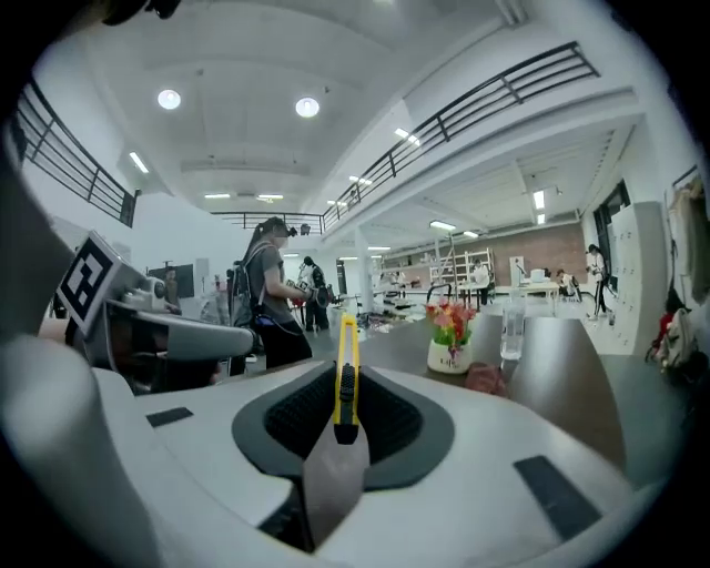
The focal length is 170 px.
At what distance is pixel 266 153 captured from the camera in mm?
4842

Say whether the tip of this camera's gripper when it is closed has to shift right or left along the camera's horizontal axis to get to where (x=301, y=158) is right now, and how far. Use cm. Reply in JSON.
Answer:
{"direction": "left", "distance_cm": 186.7}

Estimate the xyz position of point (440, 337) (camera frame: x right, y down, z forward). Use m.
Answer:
(0.238, 0.146, 0.400)

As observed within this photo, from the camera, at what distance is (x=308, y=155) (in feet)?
17.470

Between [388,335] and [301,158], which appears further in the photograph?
[301,158]

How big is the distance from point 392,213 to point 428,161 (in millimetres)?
1425

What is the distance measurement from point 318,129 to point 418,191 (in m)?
4.204

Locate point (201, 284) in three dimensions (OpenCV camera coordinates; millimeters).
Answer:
(-3205, 46, 2904)

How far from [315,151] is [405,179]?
14.776 ft

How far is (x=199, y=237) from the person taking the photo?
2.950m

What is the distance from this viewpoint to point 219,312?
210.8 centimetres

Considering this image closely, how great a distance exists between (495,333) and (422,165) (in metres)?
2.731

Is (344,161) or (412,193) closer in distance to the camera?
(412,193)

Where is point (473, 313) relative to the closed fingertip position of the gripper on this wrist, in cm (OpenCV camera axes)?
(31.4, 2.5, 25.6)

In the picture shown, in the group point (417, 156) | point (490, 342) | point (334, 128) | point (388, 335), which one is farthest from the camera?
point (334, 128)

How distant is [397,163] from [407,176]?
2.591 ft

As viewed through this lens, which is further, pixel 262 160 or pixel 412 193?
pixel 262 160

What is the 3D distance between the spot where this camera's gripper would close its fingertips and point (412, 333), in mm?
705

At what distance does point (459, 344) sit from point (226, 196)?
31.577 feet

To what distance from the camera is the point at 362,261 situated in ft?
13.433

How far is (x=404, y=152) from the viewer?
9.426 feet

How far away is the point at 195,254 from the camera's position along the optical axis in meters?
2.895

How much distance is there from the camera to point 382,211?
3.303 meters

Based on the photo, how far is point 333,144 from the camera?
4.631 metres

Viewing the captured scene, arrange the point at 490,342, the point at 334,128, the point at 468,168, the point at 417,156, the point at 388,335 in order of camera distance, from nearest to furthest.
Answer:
the point at 490,342, the point at 388,335, the point at 468,168, the point at 417,156, the point at 334,128

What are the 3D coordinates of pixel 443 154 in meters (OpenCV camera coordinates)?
(1.341, -1.854, 1.904)

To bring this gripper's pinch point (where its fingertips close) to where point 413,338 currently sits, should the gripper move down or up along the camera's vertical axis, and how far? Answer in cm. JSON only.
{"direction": "down", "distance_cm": 18.4}
